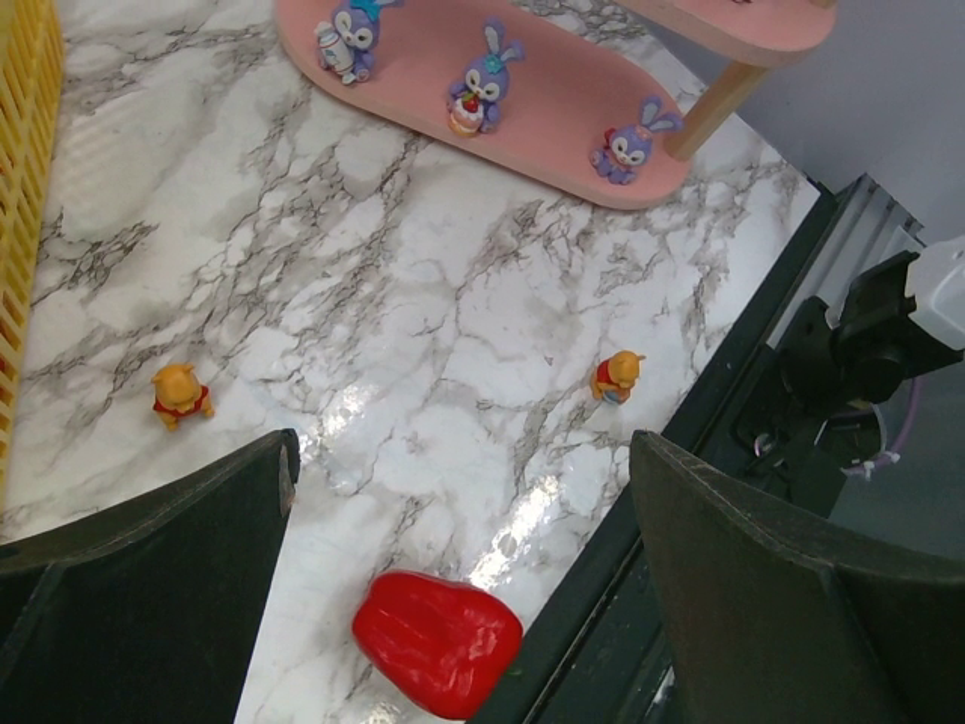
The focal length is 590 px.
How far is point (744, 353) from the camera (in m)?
0.544
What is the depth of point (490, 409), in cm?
44.3
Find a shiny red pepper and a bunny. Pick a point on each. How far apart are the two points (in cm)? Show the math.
Shiny red pepper: at (444, 640), depth ~ 32.0 cm
Bunny: at (628, 144), depth ~ 48.4 cm
Gap in the image plane ~ 36.1 cm
Depth gap = 48.4 - 32.0 = 16.4 cm
Distance = sqrt(gap in the image plane**2 + depth gap**2) = sqrt(36.1**2 + 16.4**2) = 39.7 cm
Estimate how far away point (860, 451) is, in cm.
53.7
